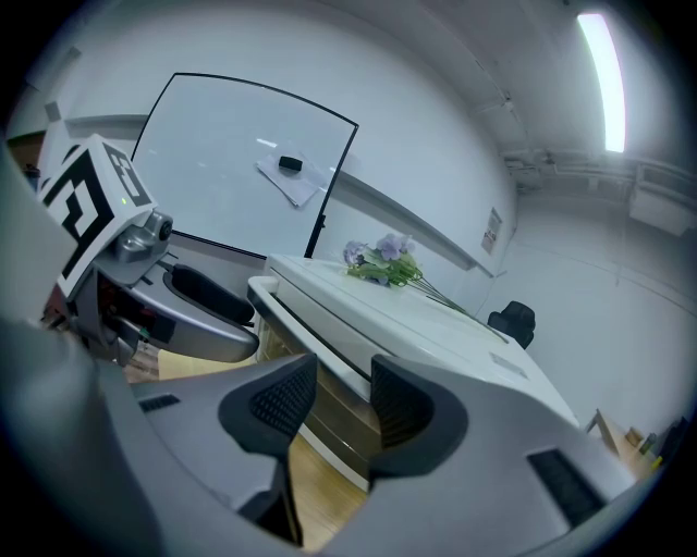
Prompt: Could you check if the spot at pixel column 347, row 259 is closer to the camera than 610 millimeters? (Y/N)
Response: Y.

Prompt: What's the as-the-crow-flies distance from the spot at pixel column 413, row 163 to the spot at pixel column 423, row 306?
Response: About 1299 millimeters.

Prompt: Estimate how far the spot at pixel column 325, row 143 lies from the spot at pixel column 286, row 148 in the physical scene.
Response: About 200 millimeters.

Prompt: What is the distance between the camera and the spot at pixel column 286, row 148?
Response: About 675 millimeters.

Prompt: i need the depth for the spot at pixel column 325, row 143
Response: About 724 millimeters.

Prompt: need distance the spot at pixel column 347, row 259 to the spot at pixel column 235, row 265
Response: About 1090 millimeters.

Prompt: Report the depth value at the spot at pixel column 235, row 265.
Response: About 1028 millimeters.

